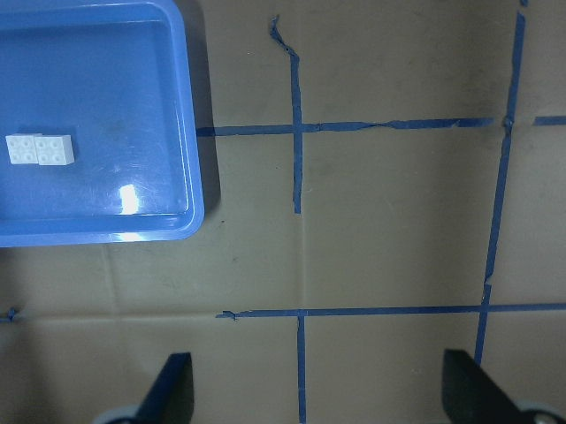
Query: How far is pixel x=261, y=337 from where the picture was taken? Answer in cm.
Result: It's 55.1 centimeters away.
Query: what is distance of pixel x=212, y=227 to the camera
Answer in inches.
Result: Approximately 19.9 inches.
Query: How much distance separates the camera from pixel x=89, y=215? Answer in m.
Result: About 0.505 meters from the camera.
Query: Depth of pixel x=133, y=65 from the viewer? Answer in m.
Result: The depth is 0.450 meters.
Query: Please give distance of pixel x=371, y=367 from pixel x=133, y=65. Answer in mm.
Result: The distance is about 486 millimeters.
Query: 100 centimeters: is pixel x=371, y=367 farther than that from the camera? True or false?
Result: False.
